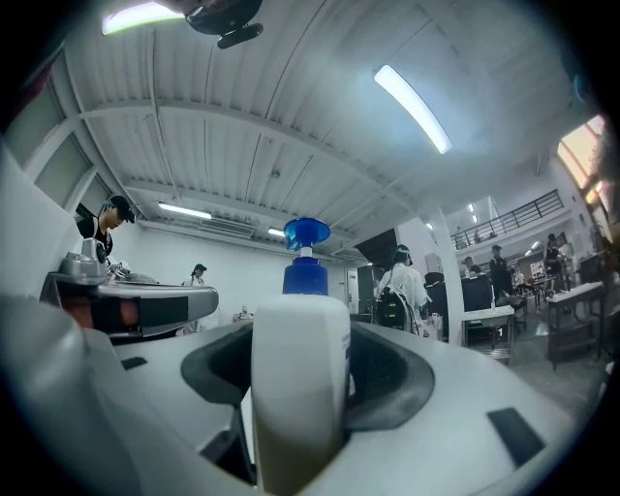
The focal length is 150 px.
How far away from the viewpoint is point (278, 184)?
2262mm

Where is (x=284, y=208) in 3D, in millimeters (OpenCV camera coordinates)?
(-470, -837, 2883)

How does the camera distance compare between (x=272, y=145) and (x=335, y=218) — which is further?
(x=335, y=218)

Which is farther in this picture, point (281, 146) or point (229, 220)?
point (229, 220)

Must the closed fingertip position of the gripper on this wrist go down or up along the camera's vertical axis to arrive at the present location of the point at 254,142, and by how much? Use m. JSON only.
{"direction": "up", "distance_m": 1.403}

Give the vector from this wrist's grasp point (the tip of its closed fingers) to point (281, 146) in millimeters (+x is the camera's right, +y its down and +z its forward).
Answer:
(-323, -1362, 1508)

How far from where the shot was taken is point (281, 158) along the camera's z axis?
1.782 metres

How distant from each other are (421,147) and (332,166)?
125.2cm

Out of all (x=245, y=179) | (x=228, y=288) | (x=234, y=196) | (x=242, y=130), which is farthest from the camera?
(x=228, y=288)

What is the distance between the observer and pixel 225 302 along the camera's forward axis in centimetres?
328.4

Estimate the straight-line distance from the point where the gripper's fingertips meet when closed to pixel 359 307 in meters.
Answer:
3.592

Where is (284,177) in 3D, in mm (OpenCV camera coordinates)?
(-359, -1122, 2119)

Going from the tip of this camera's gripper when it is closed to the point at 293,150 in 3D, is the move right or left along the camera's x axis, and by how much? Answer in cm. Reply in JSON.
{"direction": "left", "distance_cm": 17.9}

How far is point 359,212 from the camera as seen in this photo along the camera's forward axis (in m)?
2.914

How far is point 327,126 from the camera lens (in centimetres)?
134.3

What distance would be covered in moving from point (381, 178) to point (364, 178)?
16.46 inches

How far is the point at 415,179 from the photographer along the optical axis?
6.301 feet

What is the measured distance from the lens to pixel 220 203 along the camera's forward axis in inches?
95.41

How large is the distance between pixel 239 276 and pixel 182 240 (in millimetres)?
1840

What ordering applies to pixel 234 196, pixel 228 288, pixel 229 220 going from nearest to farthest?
pixel 234 196 → pixel 229 220 → pixel 228 288

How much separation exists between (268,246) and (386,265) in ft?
11.021

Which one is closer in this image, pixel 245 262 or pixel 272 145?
pixel 272 145

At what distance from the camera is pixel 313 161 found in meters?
1.829

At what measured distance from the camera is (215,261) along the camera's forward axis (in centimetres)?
346.2

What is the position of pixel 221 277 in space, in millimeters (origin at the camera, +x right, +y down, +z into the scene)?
(-2214, 708, 3418)

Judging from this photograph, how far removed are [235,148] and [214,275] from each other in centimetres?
302.2

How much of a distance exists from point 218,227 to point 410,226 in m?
4.568
